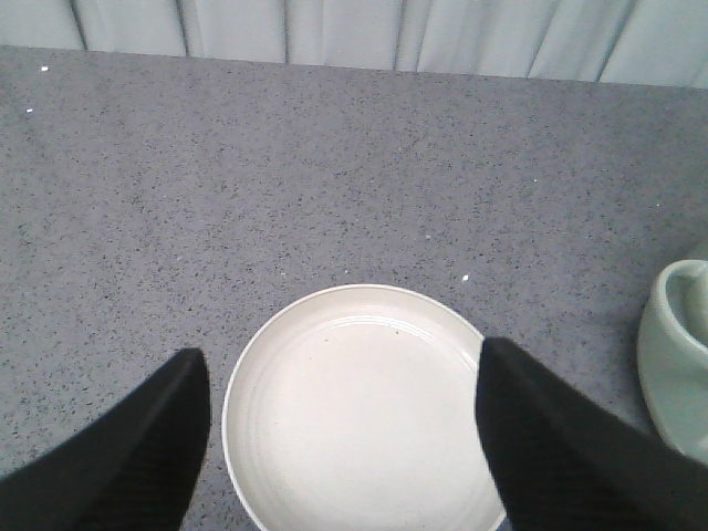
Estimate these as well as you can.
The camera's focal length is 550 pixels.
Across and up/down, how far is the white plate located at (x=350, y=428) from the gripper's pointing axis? right 0.3in and down 7.1in
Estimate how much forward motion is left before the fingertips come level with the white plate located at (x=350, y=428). 7.8in
